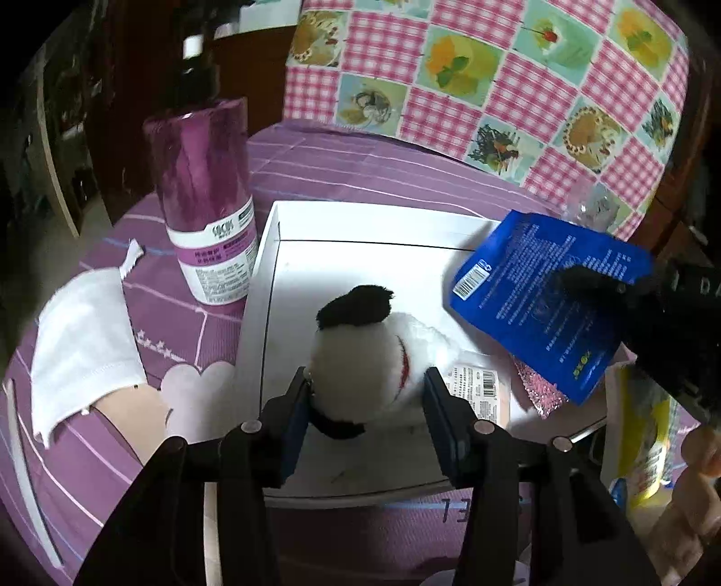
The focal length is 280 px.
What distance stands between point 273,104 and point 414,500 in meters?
0.640

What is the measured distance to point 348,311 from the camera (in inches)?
4.58

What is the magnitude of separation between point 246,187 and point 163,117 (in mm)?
63

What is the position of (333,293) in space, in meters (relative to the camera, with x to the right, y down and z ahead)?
(-0.024, -0.006, 0.195)

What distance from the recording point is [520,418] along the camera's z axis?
0.473 feet

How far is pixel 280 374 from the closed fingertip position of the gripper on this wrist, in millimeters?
54

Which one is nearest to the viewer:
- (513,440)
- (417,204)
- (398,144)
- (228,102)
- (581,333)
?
(513,440)

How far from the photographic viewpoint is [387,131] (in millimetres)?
437

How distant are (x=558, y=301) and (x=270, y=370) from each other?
0.170 meters

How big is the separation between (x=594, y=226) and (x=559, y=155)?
5.81 inches

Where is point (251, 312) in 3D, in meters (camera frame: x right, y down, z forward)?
(-0.059, 0.005, 0.134)

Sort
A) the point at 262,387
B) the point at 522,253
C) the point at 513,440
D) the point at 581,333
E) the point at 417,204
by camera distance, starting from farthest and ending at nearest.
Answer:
the point at 417,204 → the point at 522,253 → the point at 262,387 → the point at 581,333 → the point at 513,440

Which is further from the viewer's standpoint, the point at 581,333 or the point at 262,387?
the point at 262,387

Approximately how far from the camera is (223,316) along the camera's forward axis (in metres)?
0.170

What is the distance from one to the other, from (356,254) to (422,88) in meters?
0.350

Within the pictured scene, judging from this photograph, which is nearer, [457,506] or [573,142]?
[457,506]

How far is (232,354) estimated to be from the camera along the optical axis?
15.4cm

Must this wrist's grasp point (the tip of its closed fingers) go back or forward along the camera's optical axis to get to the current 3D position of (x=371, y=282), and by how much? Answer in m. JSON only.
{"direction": "forward", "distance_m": 0.076}

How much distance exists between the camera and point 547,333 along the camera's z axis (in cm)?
12.8

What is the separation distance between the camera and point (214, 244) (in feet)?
0.432

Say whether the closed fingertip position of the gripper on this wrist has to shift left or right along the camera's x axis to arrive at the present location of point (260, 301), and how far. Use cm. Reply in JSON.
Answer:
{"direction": "left", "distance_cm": 6.3}

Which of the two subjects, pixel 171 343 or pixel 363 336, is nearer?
pixel 363 336

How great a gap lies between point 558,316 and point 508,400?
6.1 centimetres

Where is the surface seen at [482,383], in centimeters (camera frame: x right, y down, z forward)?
(7.1, 4.9, 15.3)

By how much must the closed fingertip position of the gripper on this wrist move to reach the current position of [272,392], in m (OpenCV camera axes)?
(-0.052, 0.015, 0.011)

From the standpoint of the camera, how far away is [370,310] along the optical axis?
115mm

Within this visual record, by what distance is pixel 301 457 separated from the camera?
121 mm
